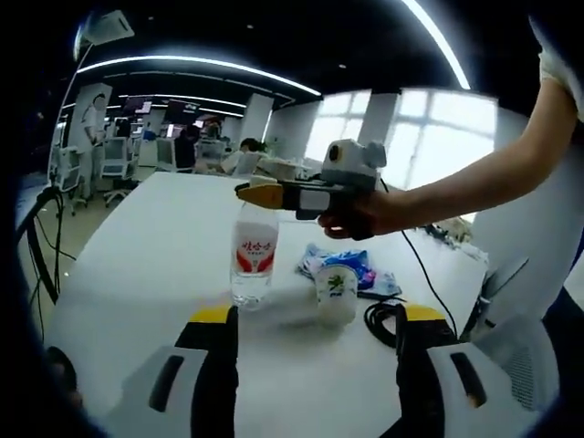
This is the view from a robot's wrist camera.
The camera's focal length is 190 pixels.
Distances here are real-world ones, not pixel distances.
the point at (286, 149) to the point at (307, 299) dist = 5.694 m
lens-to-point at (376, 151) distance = 0.237 m
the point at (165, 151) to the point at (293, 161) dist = 2.470 m
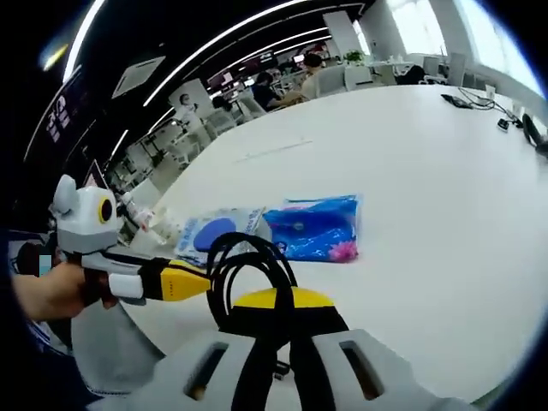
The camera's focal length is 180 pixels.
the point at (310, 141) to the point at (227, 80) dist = 3.434 m
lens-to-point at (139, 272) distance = 0.111 m
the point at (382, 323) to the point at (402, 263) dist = 0.074 m
